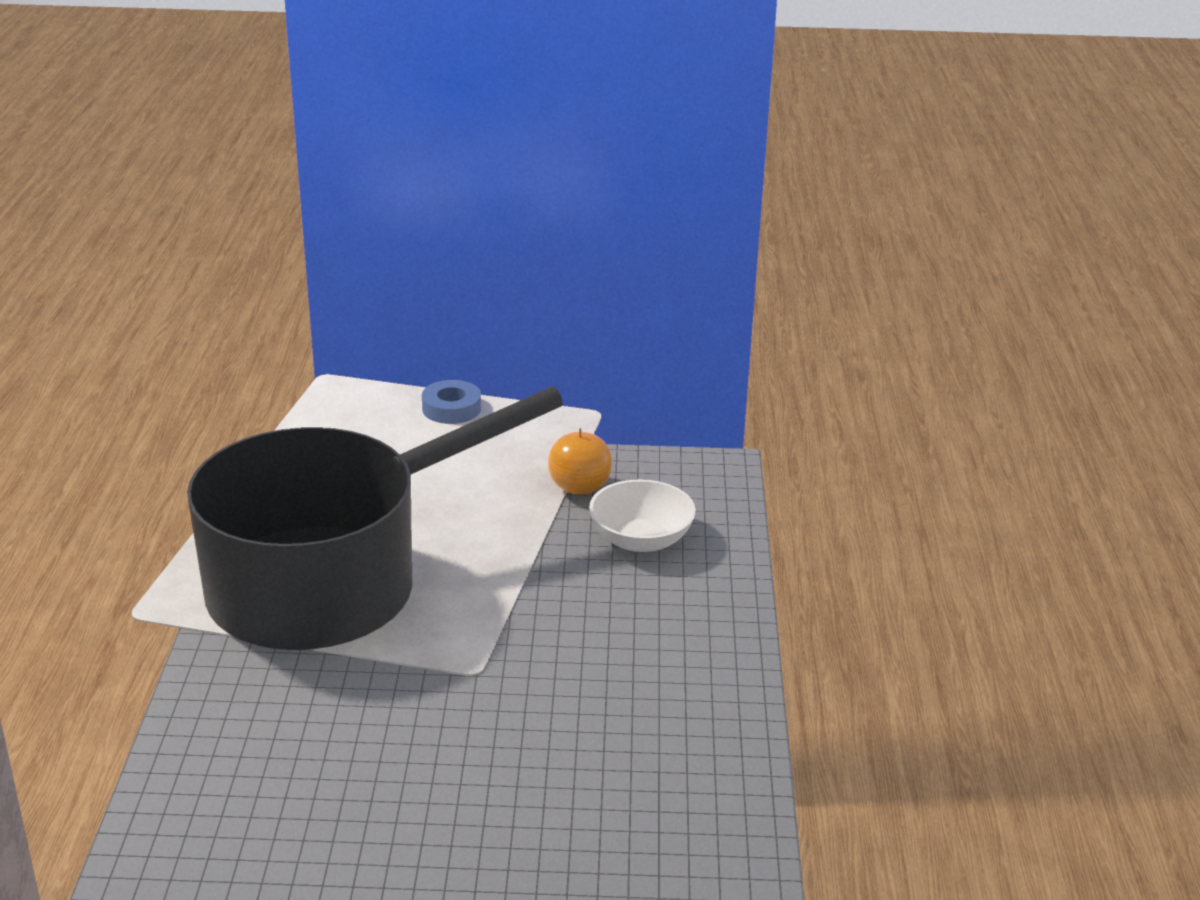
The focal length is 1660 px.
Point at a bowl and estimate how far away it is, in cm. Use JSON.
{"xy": [642, 514], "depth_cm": 167.0}
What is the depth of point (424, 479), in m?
1.727
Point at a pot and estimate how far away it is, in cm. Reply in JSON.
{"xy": [314, 506], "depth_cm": 162.9}
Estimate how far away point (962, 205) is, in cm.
457.8
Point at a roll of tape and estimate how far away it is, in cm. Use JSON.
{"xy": [451, 401], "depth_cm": 182.8}
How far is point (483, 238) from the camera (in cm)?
206.2
